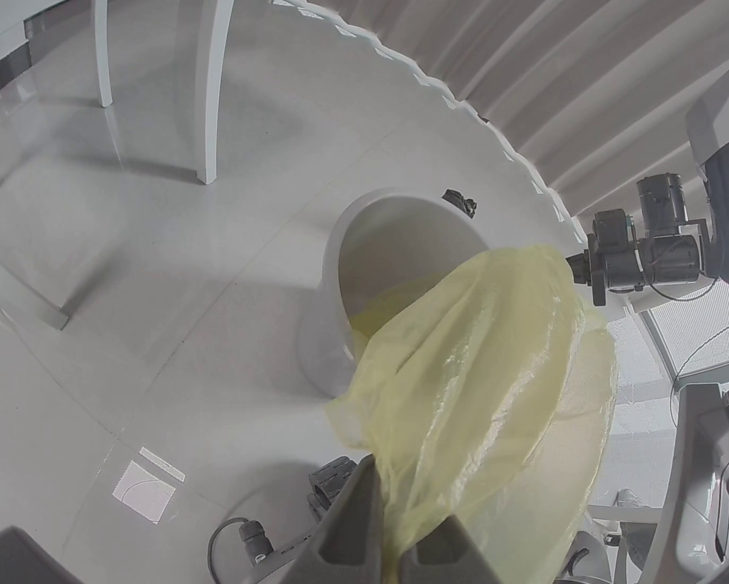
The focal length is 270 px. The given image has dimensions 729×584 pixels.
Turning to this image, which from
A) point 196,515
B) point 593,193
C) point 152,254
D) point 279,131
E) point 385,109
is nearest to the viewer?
point 196,515

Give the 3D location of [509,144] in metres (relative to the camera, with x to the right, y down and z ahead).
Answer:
(0.665, -0.702, 1.104)

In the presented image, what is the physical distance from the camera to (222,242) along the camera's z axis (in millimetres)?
421

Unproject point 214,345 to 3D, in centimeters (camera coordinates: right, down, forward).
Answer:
(-21.5, 7.4, 36.0)

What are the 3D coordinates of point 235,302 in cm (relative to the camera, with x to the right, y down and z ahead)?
(-19.6, 1.5, 39.5)

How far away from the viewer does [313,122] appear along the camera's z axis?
0.62m

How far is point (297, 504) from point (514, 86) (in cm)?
150.9

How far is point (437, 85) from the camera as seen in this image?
1055 mm

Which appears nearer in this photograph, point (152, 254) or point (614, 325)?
point (152, 254)

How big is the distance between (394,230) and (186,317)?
12.38 inches

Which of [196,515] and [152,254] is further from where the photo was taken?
[152,254]

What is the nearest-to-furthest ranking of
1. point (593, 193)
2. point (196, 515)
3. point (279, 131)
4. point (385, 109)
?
point (196, 515), point (279, 131), point (385, 109), point (593, 193)

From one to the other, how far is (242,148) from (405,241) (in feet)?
1.35

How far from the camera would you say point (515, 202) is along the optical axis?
3.056ft

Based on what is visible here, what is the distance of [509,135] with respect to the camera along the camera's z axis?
1.09 meters

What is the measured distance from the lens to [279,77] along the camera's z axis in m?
0.65

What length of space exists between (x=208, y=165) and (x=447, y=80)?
1.16m

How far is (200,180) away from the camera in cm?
43.8

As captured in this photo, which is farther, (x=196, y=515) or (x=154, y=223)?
(x=154, y=223)

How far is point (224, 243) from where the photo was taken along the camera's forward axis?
0.42m

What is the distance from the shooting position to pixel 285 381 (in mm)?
384

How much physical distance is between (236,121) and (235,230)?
29.4 cm

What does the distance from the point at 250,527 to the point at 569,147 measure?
5.057ft
